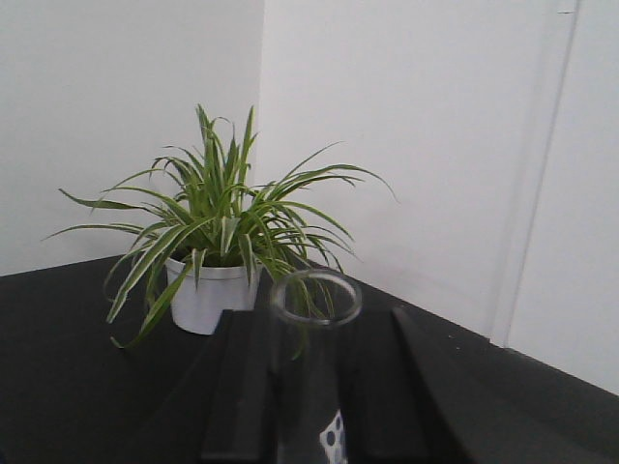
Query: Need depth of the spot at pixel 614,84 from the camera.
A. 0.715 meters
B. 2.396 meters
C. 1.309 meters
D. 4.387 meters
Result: A. 0.715 meters
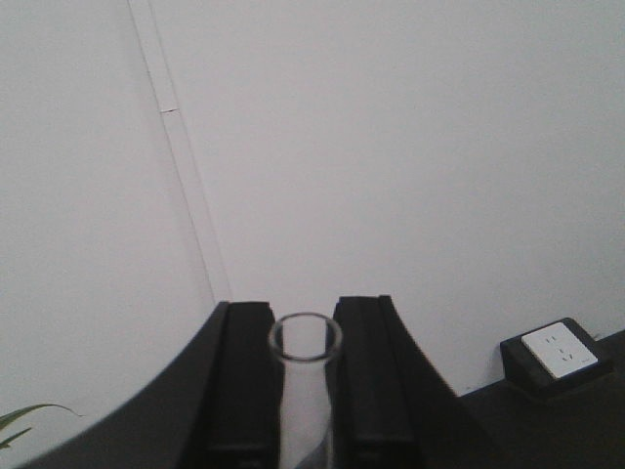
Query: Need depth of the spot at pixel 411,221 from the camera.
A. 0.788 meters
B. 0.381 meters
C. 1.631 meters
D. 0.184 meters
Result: A. 0.788 meters
